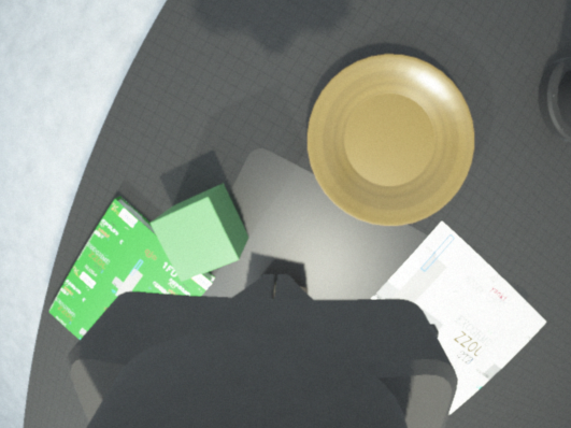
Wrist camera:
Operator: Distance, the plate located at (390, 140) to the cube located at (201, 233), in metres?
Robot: Estimated: 0.185 metres.
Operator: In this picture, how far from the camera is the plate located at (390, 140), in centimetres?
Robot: Approximately 33.0 centimetres.
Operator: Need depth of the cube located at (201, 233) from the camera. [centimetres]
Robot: It's 30.6 centimetres away.
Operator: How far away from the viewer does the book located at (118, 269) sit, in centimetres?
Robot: Close to 37.0 centimetres.
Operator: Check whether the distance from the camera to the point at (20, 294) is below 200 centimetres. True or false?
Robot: true
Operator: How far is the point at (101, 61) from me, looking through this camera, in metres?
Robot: Maybe 1.025 metres.
